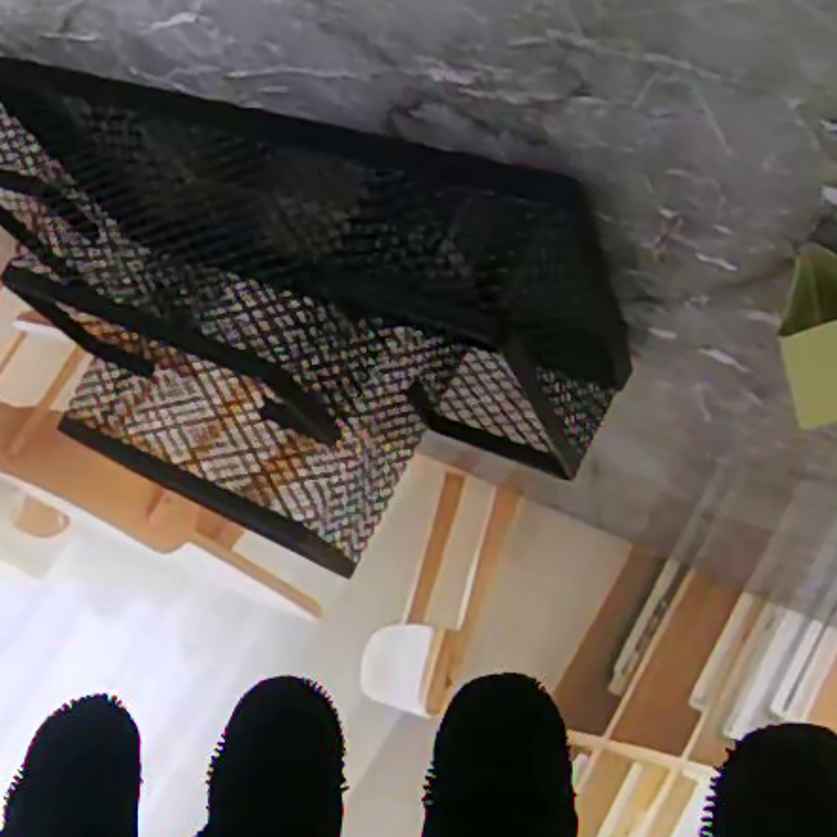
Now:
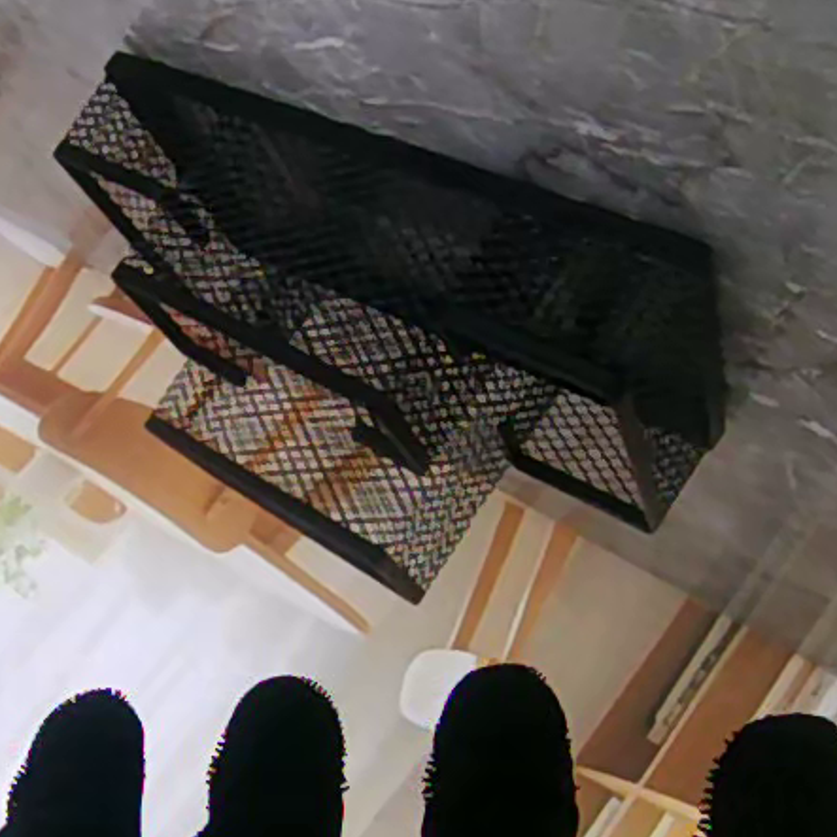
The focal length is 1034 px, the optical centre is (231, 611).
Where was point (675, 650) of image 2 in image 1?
[626, 601]
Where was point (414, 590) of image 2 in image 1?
[345, 563]
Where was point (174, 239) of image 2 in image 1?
[64, 236]
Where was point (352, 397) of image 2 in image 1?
[259, 378]
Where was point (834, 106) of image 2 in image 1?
[666, 19]
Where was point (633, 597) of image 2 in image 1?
[580, 552]
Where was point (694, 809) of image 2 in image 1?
[664, 758]
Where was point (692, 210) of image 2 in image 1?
[556, 146]
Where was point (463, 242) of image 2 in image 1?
[342, 206]
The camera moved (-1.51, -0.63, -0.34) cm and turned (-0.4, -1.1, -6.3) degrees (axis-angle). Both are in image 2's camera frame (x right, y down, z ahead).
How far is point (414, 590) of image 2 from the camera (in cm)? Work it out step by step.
Match in image 1: (345, 563)
Lens distortion: small
Without the rotation = (345, 563) rotated by (0.4, 1.1, 6.3) degrees = (370, 570)
Disparity in x = 370 - 414 = -44 px
Pixels from centre = 370 - 231 = 139 px
Depth = (focal length * move right - pixels from centre * move ahead) / disparity = (1034 * (-1.51) - 139 * (-0.34)) / (-44) = (-1561.34 - (-47.26)) / (-44) = -1514.08 / (-44) = 34.4 cm
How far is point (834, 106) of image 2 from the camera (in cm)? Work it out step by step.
Match in image 1: (666, 19)
Lens distortion: small
Without the rotation = (666, 19) rotated by (0.4, 1.1, 6.3) degrees = (755, 57)
Disparity in x = 755 - 834 = -79 px
Pixels from centre = 755 - 231 = 524 px
Depth = (focal length * move right - pixels from centre * move ahead) / disparity = (1034 * (-1.51) - 524 * (-0.34)) / (-79) = (-1561.34 - (-178.16)) / (-79) = -1383.18 / (-79) = 17.5 cm
